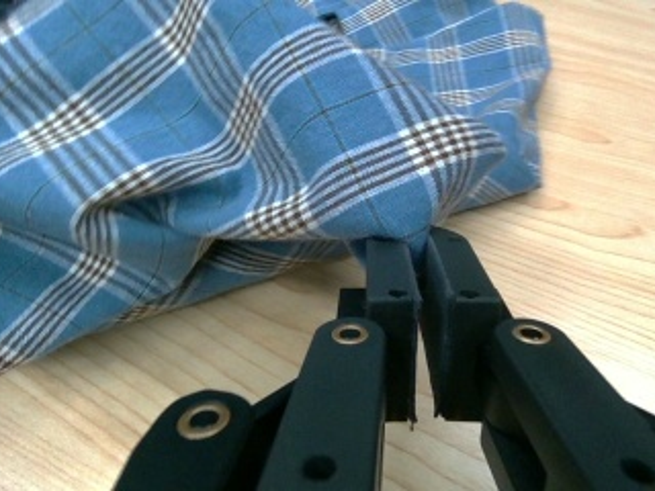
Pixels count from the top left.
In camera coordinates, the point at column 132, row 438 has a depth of 152 mm.
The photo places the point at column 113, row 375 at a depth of 166 mm.
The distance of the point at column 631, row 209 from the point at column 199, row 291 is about 195 mm.
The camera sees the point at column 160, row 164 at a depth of 131 mm.
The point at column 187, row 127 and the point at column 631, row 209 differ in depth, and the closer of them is the point at column 187, row 127.
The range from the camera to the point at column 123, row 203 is 136 mm.
